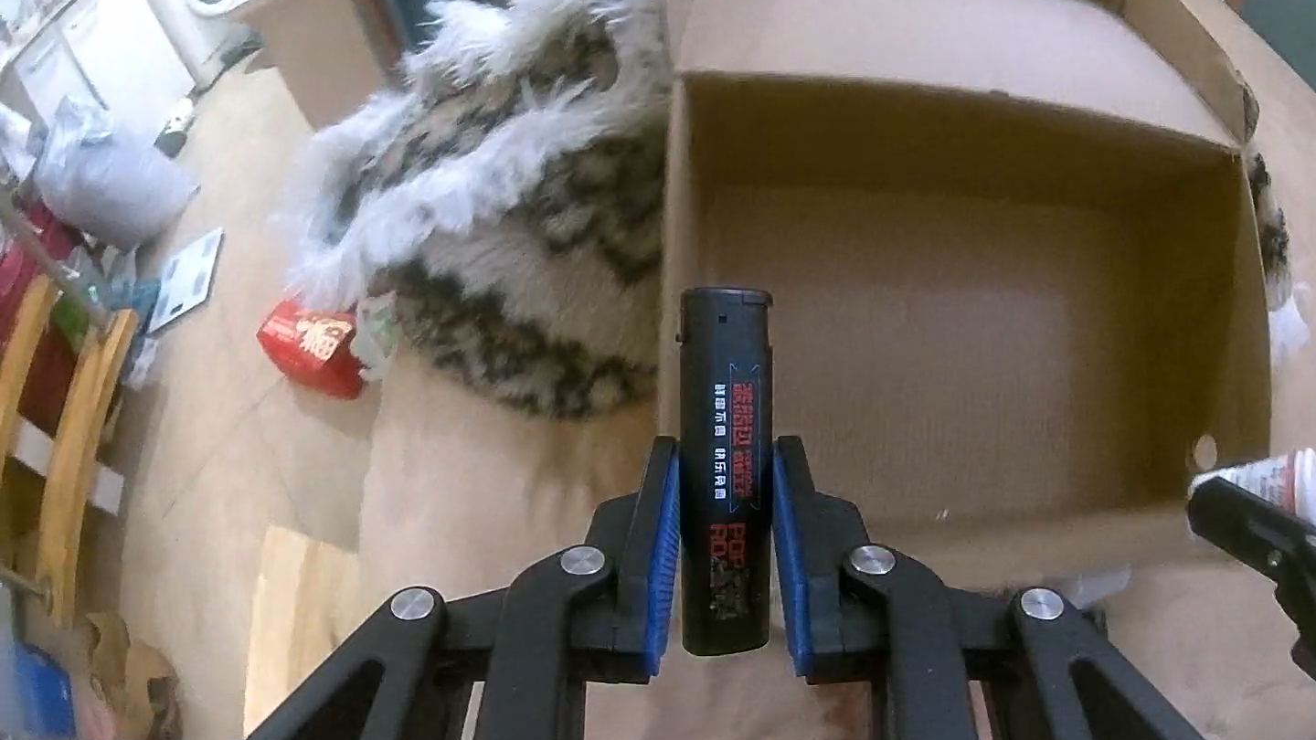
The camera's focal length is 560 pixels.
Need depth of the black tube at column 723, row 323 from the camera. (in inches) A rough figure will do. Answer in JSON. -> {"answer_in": 4}
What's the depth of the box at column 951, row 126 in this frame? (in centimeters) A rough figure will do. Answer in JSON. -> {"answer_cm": 22}
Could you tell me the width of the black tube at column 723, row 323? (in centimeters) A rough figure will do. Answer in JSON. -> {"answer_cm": 2}
